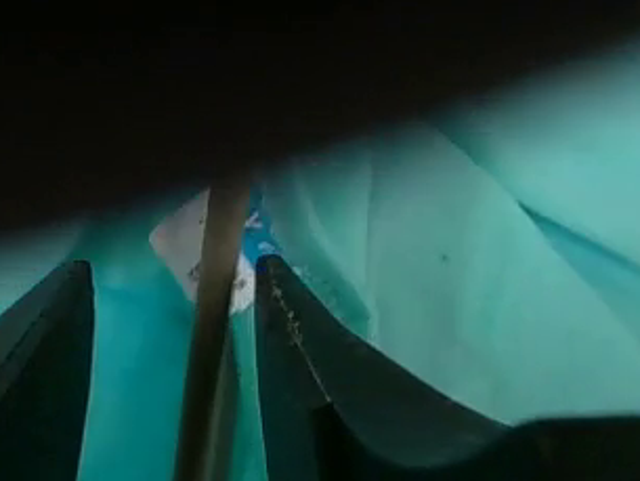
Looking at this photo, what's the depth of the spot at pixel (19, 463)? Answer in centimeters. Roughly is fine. 9 cm.
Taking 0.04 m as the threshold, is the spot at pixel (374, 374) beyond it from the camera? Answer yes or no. Yes.
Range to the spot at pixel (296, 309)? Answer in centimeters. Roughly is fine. 12 cm.
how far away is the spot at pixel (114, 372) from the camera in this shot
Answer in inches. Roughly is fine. 10 in.
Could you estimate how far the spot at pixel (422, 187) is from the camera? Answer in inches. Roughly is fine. 12 in.
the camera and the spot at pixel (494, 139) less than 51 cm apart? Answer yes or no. Yes.
